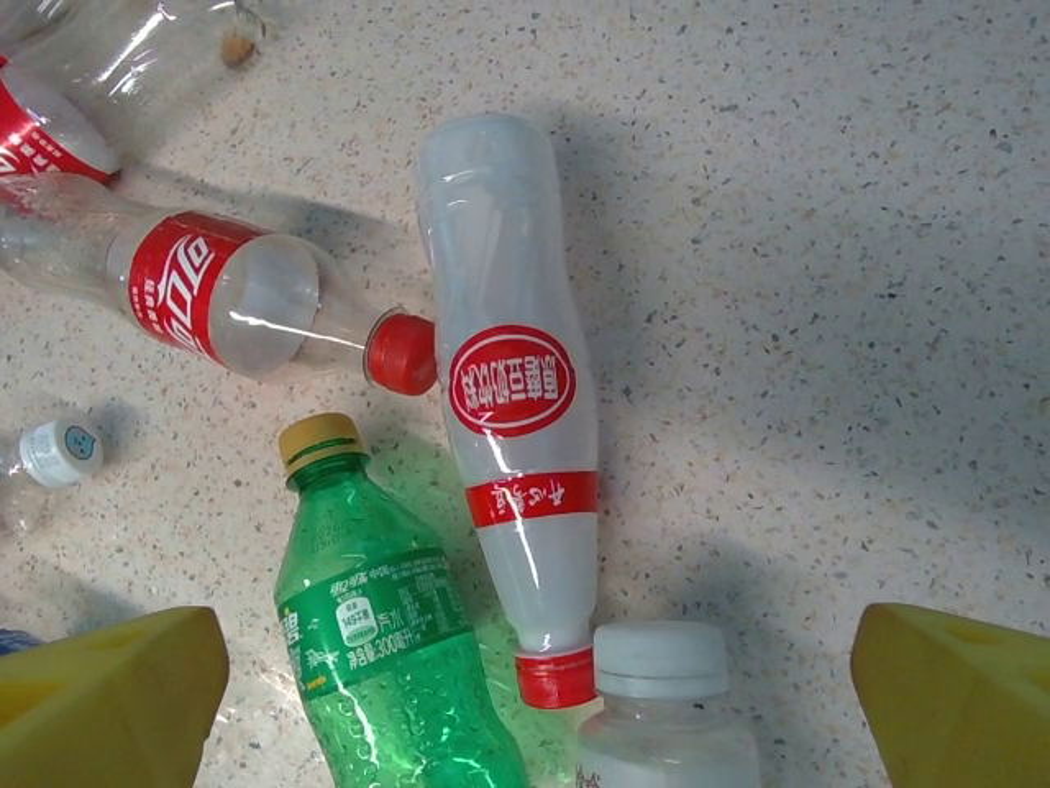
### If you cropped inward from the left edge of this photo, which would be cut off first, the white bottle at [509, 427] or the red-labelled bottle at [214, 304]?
the red-labelled bottle

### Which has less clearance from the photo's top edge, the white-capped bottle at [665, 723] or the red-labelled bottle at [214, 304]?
the red-labelled bottle

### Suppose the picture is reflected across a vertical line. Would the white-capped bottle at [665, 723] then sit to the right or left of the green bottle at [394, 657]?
left

